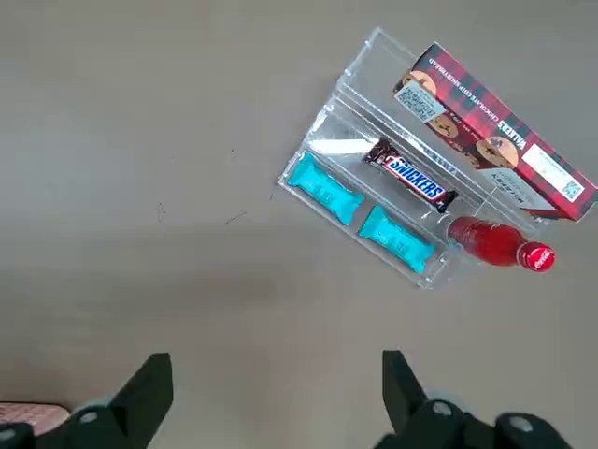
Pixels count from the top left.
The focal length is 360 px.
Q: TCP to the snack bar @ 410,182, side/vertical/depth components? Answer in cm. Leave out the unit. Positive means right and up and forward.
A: [16.4, 7.4, 36.9]
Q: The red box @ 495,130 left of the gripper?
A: No.
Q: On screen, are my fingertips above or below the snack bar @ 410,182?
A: Below.
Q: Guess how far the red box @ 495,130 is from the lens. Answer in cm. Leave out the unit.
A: 36.9
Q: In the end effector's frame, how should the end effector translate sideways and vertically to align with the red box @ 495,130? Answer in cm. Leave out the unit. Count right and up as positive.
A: [20.8, 12.7]
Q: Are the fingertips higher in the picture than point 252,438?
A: Yes.
